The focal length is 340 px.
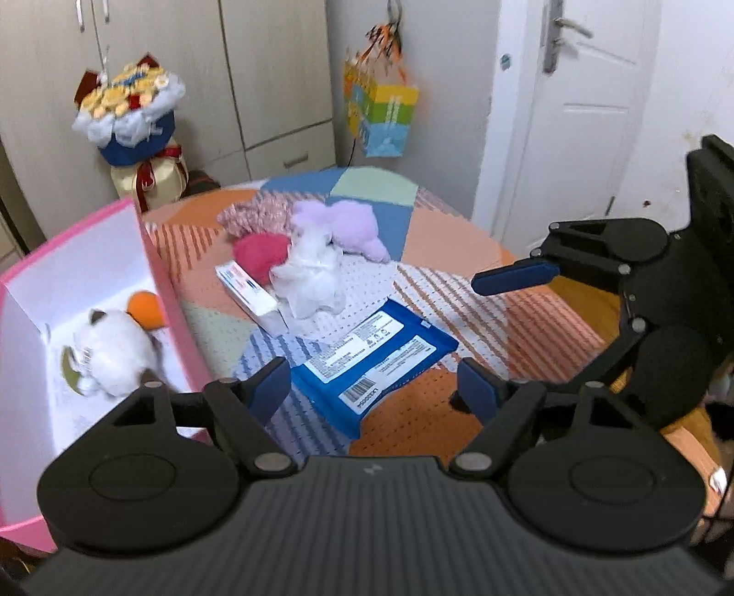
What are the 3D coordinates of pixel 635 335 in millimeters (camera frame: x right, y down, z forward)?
(117, 23, 117)

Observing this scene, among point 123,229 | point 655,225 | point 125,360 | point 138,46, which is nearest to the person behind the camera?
point 655,225

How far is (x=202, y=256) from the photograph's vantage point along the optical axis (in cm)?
38.5

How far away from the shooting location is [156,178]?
2.142 feet

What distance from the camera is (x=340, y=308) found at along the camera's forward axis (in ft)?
1.074

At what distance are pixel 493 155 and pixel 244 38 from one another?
2.485 ft

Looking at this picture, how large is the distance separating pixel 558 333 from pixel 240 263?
32.9 cm

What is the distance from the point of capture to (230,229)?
13.67 inches

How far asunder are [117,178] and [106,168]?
15.8cm

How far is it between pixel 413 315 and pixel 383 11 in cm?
83.6

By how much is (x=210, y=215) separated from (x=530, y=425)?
0.484 metres

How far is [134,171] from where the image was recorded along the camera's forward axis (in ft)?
2.007

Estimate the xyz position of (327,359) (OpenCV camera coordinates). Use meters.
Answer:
(-0.034, 0.060, 0.265)

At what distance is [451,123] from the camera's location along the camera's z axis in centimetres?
70.3

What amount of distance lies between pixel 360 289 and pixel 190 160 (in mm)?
830

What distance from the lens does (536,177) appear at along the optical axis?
822 millimetres

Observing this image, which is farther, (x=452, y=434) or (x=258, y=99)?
(x=258, y=99)

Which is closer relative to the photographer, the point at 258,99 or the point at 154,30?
the point at 154,30

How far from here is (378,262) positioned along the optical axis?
0.373 meters

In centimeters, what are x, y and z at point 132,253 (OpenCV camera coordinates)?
(-26.9, -3.3, 31.8)

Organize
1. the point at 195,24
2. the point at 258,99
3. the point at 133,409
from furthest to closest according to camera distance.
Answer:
the point at 258,99 → the point at 195,24 → the point at 133,409

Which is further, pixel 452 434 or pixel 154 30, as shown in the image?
pixel 154 30

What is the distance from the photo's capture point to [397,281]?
13.96 inches
